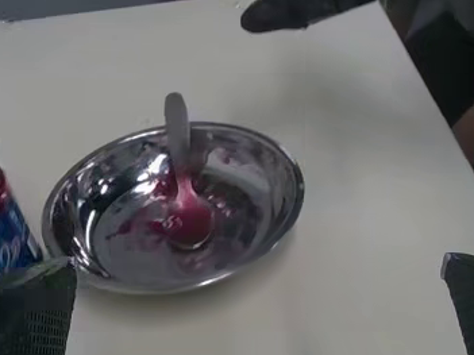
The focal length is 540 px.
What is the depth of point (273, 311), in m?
0.253
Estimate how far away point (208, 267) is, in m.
0.270
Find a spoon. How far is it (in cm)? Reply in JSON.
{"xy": [187, 224], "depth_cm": 29.1}
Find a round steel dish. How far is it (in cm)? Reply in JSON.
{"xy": [106, 207], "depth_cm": 30.6}
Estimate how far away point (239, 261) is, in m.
0.255
